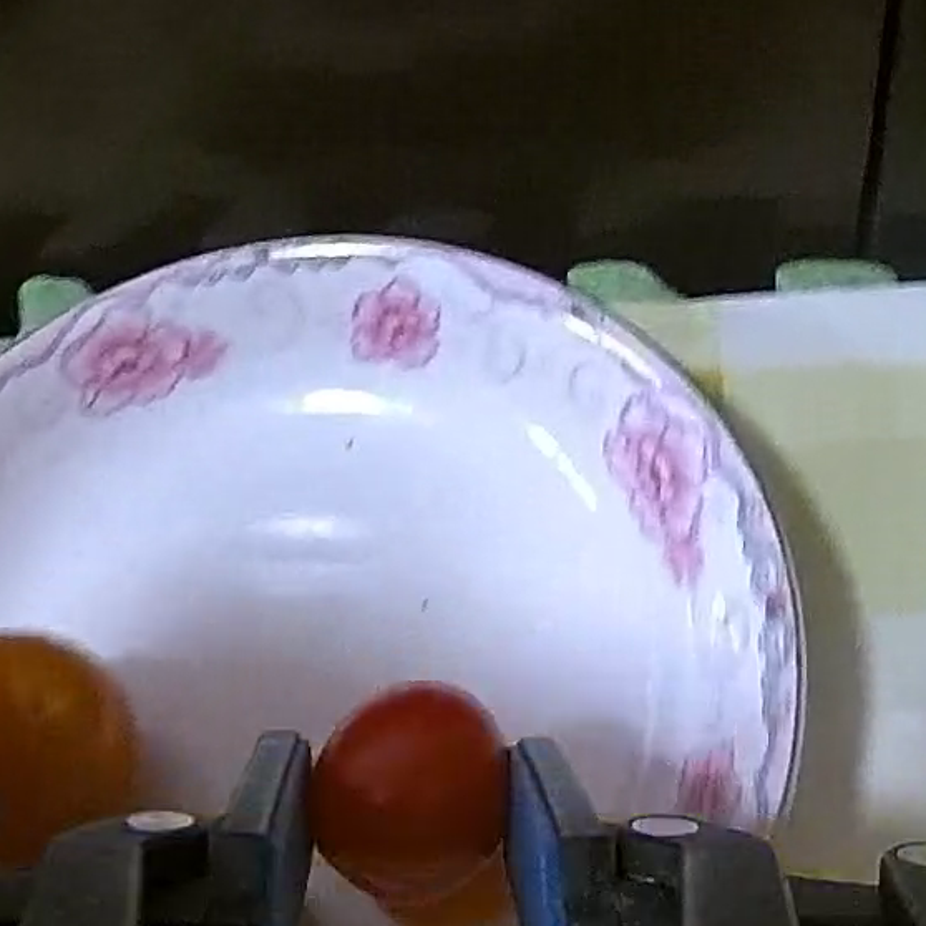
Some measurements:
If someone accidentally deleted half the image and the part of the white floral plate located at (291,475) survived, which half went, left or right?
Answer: right
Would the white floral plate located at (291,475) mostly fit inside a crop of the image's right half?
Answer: no
